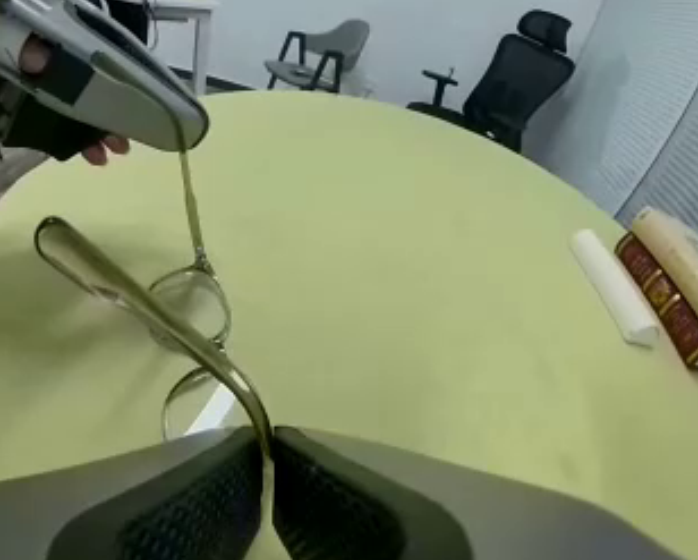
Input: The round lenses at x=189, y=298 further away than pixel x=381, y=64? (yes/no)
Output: no
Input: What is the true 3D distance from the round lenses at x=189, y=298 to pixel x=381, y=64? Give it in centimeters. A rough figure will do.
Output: ~241 cm
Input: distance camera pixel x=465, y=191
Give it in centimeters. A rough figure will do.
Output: ~46 cm
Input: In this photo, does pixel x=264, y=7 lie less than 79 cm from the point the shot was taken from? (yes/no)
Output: no
